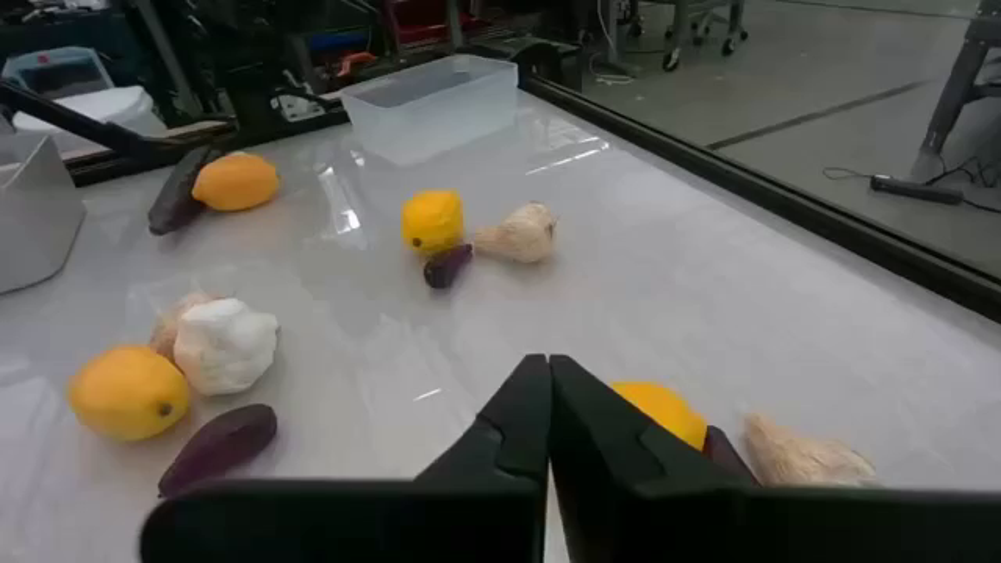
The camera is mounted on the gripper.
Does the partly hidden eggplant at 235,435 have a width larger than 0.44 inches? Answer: Yes
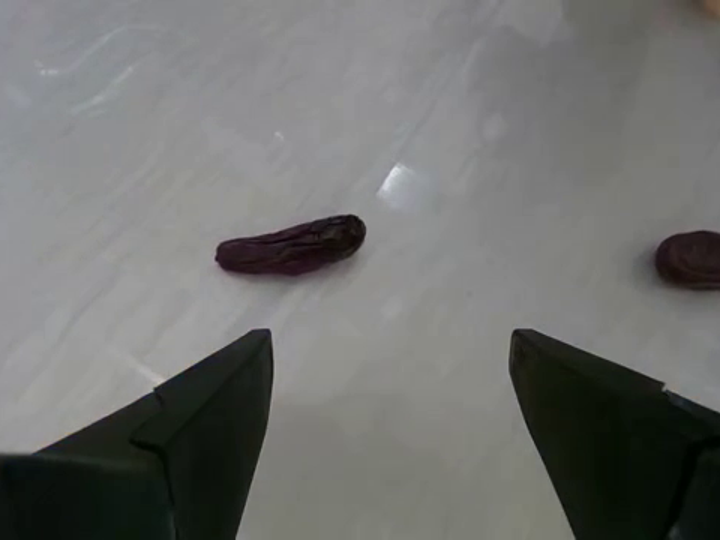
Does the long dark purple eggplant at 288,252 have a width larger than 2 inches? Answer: No
